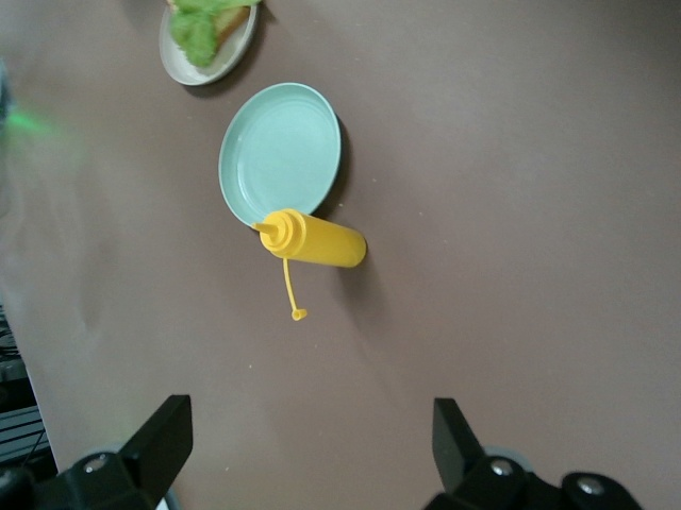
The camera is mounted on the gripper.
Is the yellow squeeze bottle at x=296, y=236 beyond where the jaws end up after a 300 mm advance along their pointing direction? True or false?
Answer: False
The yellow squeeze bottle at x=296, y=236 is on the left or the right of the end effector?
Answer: Left
